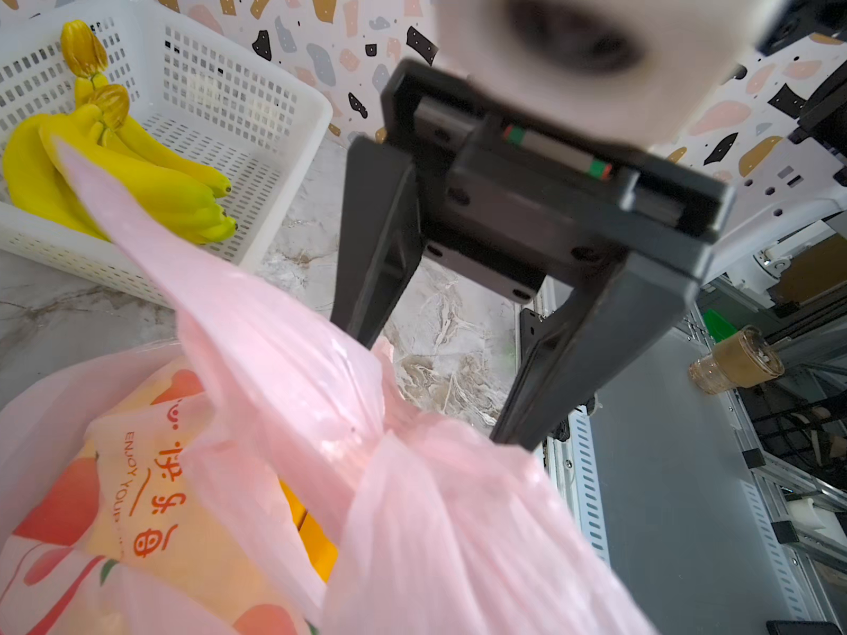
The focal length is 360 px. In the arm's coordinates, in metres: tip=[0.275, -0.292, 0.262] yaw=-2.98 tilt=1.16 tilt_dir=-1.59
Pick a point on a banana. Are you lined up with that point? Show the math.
Banana: at (176, 199)
Where the gripper would land if lowered straight down: (278, 592)
Error right in the image ≈ -0.154 m
Error up in the image ≈ 0.255 m
Image right, in the arm's axes = (cos(yaw), sin(yaw)) = (cos(-2.98), sin(-2.98)) = (-0.987, -0.161)
Image up, in the arm's axes = (-sin(yaw), cos(yaw)) = (0.161, -0.987)
Move = error right × image right + error up × image up = -0.154 × (-0.987, -0.161) + 0.255 × (0.161, -0.987) = (0.193, -0.227) m
New position = tip + move = (0.275, -0.292) + (0.193, -0.227) = (0.468, -0.519) m
Length of the move = √(0.193² + (-0.227)²) = 0.298 m
Lined up (within 0.02 m)? 0.298 ≥ 0.02, so no
